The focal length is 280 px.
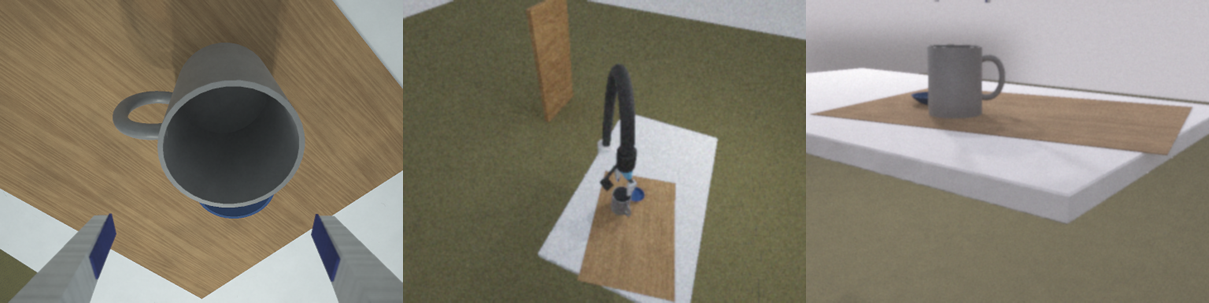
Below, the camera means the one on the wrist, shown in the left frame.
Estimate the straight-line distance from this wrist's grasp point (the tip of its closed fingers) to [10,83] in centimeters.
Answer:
23.9

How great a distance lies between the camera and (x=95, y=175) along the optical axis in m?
0.292

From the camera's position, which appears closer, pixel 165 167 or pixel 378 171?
pixel 165 167

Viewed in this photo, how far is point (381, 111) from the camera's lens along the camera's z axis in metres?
0.247

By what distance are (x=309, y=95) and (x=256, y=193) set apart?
11.5 centimetres

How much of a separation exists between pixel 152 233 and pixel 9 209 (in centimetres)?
16.6

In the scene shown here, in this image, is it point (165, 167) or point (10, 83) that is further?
point (10, 83)

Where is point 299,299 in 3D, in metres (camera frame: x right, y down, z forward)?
(0.139, 0.209, 0.395)

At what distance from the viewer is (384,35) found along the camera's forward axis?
8.53 inches

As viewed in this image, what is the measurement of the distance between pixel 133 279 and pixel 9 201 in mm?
184

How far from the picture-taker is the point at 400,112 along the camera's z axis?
0.809 feet

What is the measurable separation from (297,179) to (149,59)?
18.5 centimetres

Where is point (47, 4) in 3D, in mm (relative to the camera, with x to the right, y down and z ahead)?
(-117, -111, 211)

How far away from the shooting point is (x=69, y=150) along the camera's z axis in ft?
0.909

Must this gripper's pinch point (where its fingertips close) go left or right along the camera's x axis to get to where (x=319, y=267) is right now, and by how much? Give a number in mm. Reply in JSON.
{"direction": "right", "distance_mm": 148}

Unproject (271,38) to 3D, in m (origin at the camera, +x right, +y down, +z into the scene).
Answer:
(0.054, -0.088, 0.218)

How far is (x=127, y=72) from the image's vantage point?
0.772ft

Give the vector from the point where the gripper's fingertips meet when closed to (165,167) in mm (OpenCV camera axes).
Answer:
(-25, -16, 64)

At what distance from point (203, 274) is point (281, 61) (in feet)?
0.930

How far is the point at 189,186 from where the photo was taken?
0.176 metres

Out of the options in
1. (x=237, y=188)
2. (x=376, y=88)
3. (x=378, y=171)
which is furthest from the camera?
(x=378, y=171)

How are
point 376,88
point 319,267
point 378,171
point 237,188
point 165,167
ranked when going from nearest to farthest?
point 165,167, point 237,188, point 376,88, point 378,171, point 319,267

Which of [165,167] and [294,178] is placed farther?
[294,178]

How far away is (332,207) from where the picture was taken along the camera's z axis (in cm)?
30.4

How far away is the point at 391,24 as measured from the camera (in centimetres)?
21.2

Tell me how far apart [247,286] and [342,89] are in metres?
0.285
